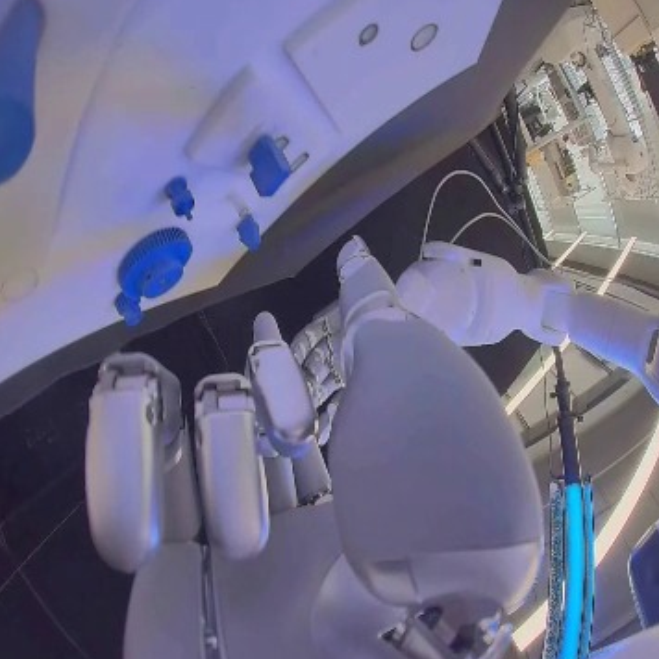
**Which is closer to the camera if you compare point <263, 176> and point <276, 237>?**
Point <263, 176>

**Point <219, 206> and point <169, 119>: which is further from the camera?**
Point <219, 206>

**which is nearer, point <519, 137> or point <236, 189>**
Point <236, 189>

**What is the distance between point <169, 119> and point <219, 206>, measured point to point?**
0.101 m

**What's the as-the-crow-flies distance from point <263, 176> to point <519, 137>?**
0.715 m

